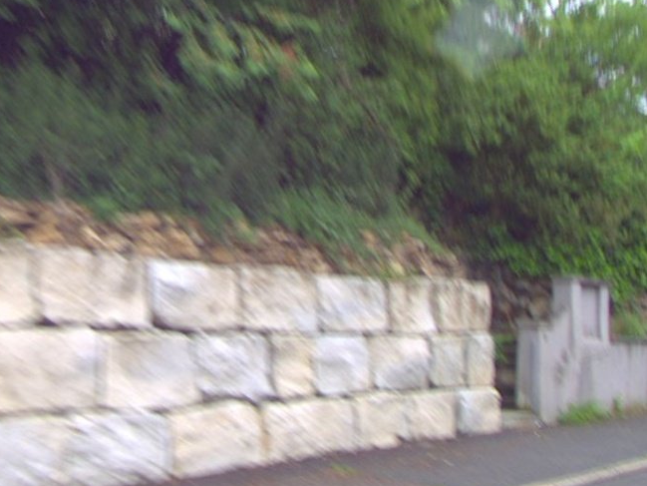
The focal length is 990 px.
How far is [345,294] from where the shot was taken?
1188 centimetres

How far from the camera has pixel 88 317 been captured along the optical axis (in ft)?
28.1

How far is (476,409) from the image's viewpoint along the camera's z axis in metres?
13.6

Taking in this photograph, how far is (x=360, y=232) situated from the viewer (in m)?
12.8

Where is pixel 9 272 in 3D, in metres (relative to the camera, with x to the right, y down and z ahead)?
(-2.56, 0.22, 7.91)

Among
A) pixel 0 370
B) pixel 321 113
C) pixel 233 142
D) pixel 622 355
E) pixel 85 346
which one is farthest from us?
pixel 622 355

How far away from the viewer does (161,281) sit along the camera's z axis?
9.33 meters

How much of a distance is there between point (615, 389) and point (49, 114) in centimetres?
1111

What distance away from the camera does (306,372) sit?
11.0 metres

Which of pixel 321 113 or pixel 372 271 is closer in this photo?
pixel 372 271

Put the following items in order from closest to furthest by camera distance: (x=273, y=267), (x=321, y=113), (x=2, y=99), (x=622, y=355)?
1. (x=2, y=99)
2. (x=273, y=267)
3. (x=321, y=113)
4. (x=622, y=355)

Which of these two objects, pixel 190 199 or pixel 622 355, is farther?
pixel 622 355

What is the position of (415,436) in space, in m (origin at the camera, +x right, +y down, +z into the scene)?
(1.07, 2.25, 12.55)

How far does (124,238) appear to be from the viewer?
9.69m

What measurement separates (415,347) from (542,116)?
6.92 meters

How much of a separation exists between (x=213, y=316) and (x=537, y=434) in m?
5.49

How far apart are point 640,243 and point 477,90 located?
397 cm

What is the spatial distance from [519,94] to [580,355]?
4.15m

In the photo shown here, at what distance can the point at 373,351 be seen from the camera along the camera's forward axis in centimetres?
1217

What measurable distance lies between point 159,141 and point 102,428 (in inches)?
133

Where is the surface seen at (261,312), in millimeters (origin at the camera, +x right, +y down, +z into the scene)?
(-648, 706, 10644)

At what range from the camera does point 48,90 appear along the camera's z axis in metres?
9.84

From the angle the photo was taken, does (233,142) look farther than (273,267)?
Yes
